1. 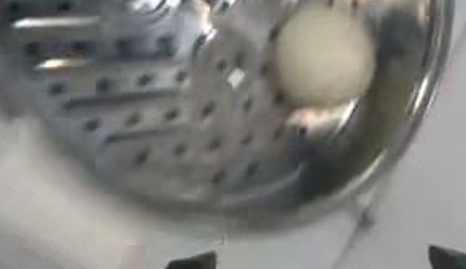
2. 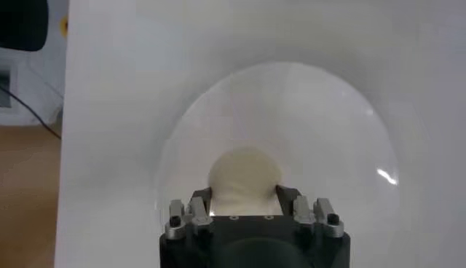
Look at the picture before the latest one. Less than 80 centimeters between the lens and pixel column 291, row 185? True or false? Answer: True.
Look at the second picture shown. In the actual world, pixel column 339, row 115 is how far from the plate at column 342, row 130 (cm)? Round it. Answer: 2 centimeters.
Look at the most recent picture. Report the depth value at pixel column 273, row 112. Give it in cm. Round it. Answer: 30 centimeters.
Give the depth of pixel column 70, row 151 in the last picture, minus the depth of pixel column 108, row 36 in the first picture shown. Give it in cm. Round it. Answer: -6 centimeters.
